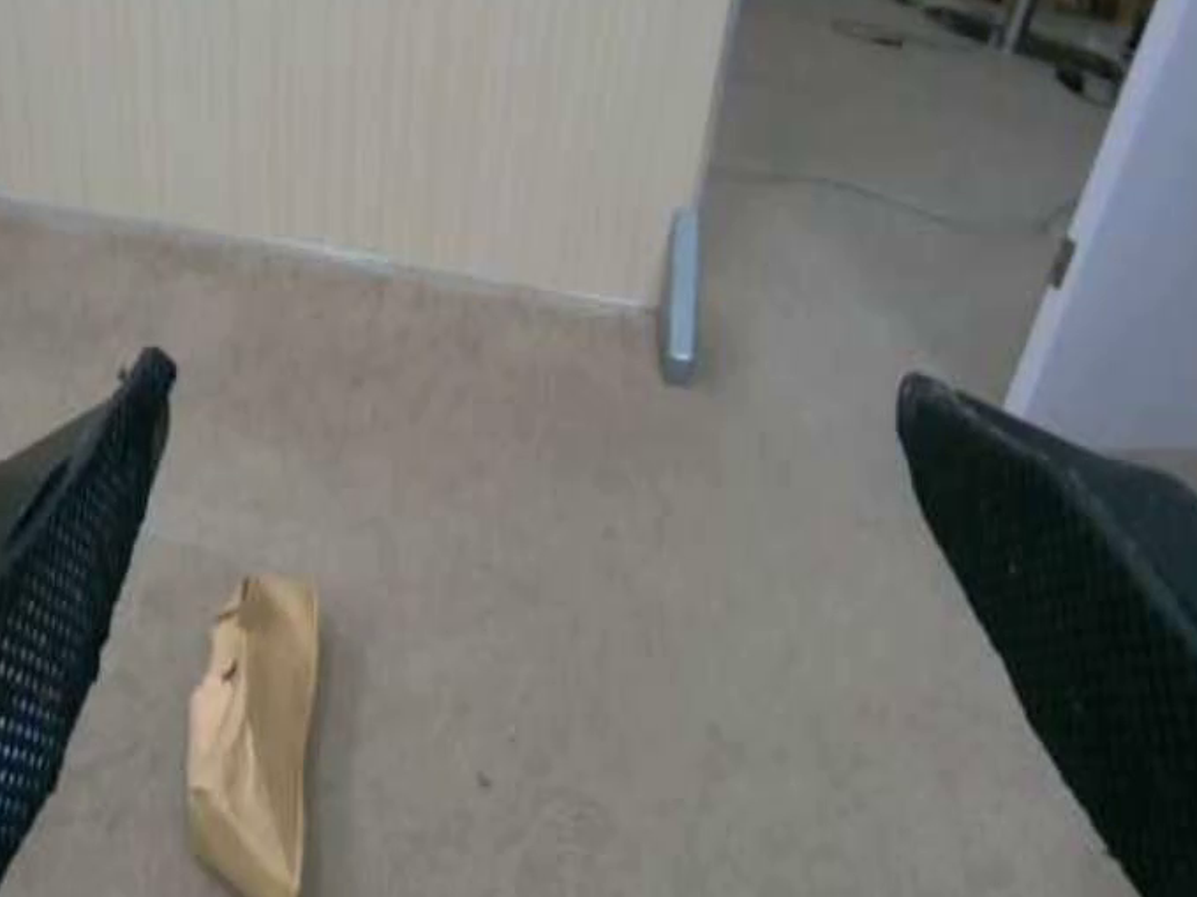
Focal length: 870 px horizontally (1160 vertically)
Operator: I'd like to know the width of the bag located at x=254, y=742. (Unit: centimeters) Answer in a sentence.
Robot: To grasp the bag located at x=254, y=742, the gripper must open about 7.7 centimeters.
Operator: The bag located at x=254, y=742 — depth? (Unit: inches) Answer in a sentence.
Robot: Relative to the camera, the bag located at x=254, y=742 sits at a depth of 21.0 inches.
